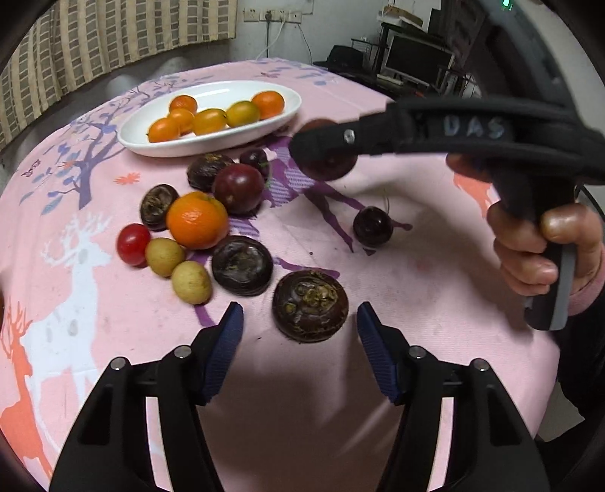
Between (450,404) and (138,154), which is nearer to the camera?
(450,404)

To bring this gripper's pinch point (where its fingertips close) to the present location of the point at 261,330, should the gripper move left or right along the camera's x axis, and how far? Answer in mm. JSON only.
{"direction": "left", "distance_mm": 21}

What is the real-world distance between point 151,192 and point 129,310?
0.309ft

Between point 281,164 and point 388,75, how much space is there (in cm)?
154.8

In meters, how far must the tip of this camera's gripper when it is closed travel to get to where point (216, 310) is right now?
0.050

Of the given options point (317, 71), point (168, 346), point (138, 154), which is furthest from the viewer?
point (317, 71)

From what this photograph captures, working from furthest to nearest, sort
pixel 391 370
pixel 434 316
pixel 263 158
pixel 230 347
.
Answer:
1. pixel 263 158
2. pixel 434 316
3. pixel 230 347
4. pixel 391 370

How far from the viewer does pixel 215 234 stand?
14.2 centimetres

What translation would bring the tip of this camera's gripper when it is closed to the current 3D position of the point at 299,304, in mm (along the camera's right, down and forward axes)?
(0, -6, -12)

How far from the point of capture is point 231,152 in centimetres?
22.8

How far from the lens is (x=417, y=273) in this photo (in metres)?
0.155

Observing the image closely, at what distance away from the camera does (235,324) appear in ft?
0.336

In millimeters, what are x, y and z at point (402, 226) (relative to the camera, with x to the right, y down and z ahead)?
(87, -19, 183)

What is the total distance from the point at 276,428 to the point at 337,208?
16.4cm

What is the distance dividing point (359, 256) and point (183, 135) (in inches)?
9.93

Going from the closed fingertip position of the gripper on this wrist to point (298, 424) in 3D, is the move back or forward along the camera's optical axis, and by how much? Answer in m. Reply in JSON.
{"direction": "back", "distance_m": 0.036}

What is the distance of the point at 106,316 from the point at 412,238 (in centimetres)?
24.1

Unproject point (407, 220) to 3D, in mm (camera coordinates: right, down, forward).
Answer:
(94, -25, 188)

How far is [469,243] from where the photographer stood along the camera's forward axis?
6.99 inches

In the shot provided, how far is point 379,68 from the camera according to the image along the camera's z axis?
1.148 metres

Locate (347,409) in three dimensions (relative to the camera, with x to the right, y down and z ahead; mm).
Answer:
(25, 84, 100)

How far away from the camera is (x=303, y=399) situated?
103mm

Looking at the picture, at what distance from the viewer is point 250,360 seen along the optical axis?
0.375 ft

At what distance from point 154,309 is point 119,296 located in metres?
0.033

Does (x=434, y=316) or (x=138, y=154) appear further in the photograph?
(x=138, y=154)

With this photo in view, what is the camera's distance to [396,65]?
104.5 centimetres

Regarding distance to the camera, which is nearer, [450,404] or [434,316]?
[450,404]
